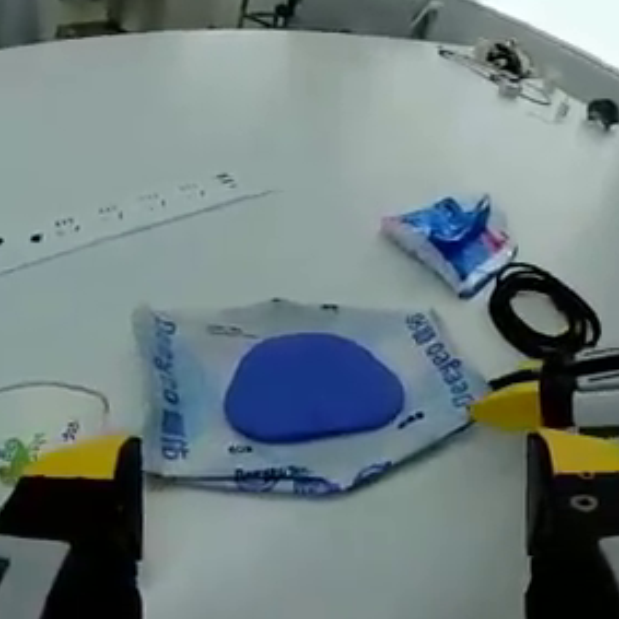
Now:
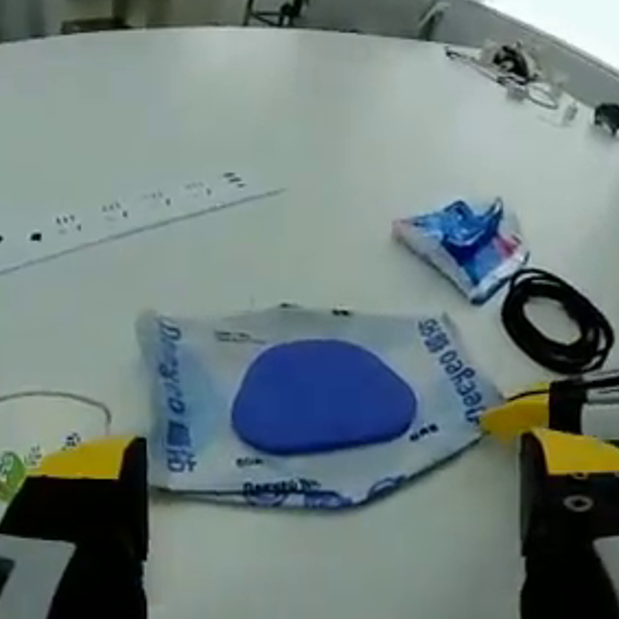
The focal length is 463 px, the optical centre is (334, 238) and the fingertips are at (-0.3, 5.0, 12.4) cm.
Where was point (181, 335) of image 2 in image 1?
[175, 329]
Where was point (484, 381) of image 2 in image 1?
[471, 371]
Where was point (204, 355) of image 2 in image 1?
[198, 348]
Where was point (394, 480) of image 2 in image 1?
[381, 466]
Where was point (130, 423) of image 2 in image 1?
[126, 414]
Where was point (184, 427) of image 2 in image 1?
[179, 417]
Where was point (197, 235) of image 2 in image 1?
[191, 235]
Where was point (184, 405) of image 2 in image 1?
[178, 396]
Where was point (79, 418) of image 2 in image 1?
[79, 407]
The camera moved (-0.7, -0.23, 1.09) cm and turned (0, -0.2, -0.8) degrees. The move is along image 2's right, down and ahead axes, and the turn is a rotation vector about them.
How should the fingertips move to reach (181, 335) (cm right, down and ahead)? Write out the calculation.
In image 1: (175, 329)
Lens distortion: small
Corrected for the turn = (175, 329) rotated by (0, 0.2, 0.8) degrees = (176, 327)
Disparity in y = 327 - 335 = -8 px, too small to triangulate
Depth by eye ~ 25.5 cm
Right of the camera ~ -8.9 cm
Down from the camera ~ 5.7 cm
Offset = (right, down, depth) - fingertips = (-8.9, 5.7, 25.5) - (-0.3, 5.0, 12.4) = (-8.6, 0.7, 13.1) cm
Between the fingers? no
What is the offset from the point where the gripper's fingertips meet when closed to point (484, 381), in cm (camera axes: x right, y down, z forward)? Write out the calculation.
In image 1: (471, 371)
Lens distortion: too large to triangulate
Depth by eye ~ 28.0 cm
Right of the camera ~ 9.8 cm
Down from the camera ~ 9.4 cm
Offset = (right, down, depth) - fingertips = (9.8, 9.4, 28.0) - (-0.3, 5.0, 12.4) = (10.1, 4.4, 15.6) cm
Between the fingers? no
